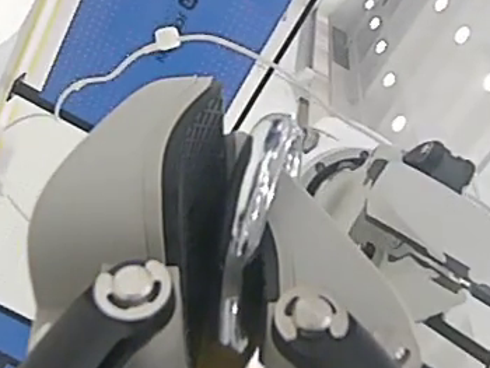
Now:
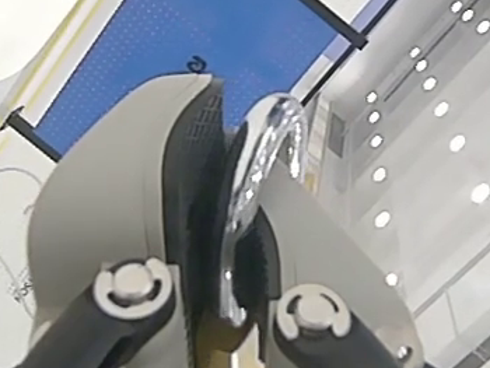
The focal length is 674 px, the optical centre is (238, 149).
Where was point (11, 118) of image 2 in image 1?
[16, 85]
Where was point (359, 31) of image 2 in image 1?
out of view
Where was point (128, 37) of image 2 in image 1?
out of view
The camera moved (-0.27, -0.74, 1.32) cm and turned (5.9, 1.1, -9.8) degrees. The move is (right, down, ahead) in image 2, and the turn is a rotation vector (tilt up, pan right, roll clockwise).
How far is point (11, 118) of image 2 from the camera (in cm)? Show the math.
Match in image 1: (16, 85)
Lens distortion: small
Without the rotation = (16, 85) rotated by (-5.9, -1.1, 9.8) degrees = (12, 116)
Shift in y = 116 - 118 = -2 px, too small to triangulate
Depth ~ 370.4 cm
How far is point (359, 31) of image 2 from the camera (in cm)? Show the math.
Match in image 1: out of view, so can't triangulate
Depth ~ 306.3 cm
